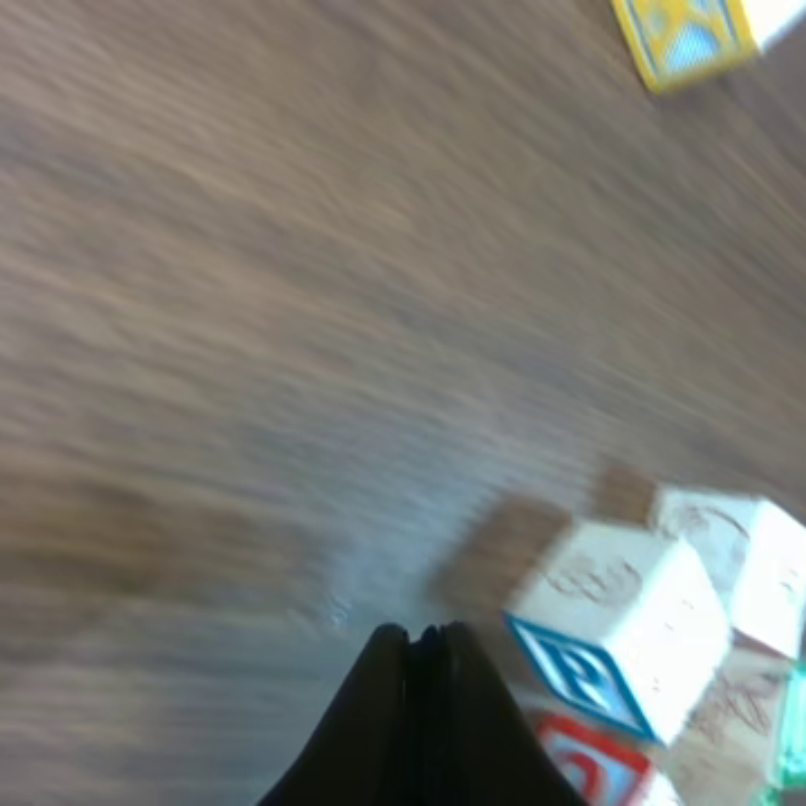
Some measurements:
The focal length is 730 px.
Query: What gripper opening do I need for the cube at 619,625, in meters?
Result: The cube at 619,625: about 0.04 m.
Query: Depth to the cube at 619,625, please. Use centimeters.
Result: Somewhere near 14 cm.
